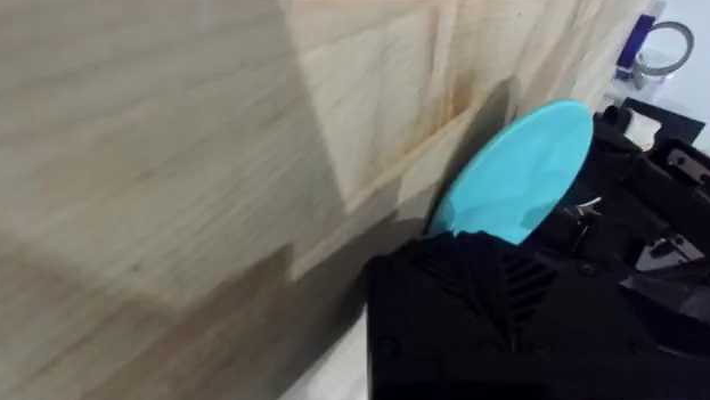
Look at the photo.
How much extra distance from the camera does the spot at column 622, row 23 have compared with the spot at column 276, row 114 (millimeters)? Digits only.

478

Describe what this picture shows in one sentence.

A black gripper is next to a turquoise plate-like object against a light wooden surface, with a roll of tape in the top right corner.

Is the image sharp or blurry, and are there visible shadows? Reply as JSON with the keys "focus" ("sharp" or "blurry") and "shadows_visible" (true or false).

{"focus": "blurry", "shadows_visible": true}

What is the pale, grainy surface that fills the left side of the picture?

It is a light-coloured wooden surface.

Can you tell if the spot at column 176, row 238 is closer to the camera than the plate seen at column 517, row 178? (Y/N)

Y

